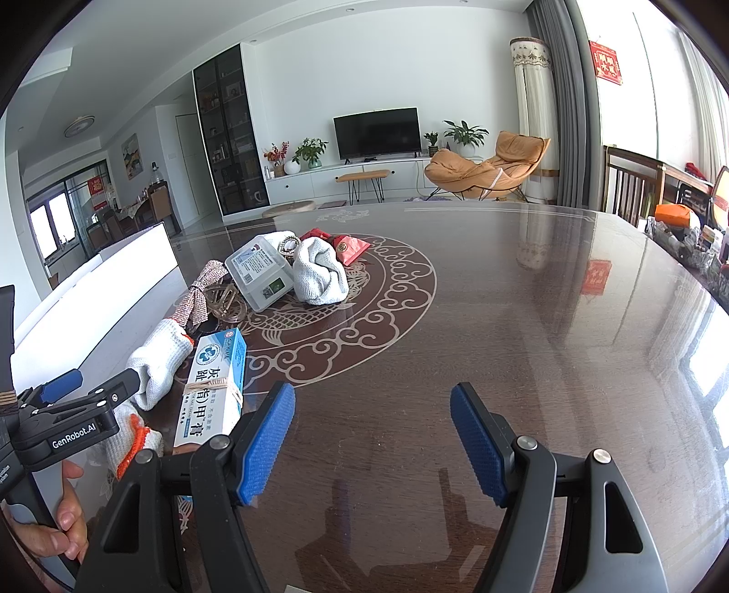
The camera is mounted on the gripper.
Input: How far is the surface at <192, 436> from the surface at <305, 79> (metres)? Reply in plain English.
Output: The segment joining the surface at <192, 436> and the surface at <305, 79> has a length of 3.59 metres.
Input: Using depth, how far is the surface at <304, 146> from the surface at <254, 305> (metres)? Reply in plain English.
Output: The surface at <254, 305> lies at a distance from the surface at <304, 146> of about 3.21 metres.
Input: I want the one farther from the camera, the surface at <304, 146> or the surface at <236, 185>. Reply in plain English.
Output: Of the two, the surface at <304, 146> and the surface at <236, 185>, the farther is the surface at <236, 185>.
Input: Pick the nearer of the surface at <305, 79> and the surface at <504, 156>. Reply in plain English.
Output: Of the surface at <305, 79> and the surface at <504, 156>, nearest the camera position is the surface at <504, 156>.
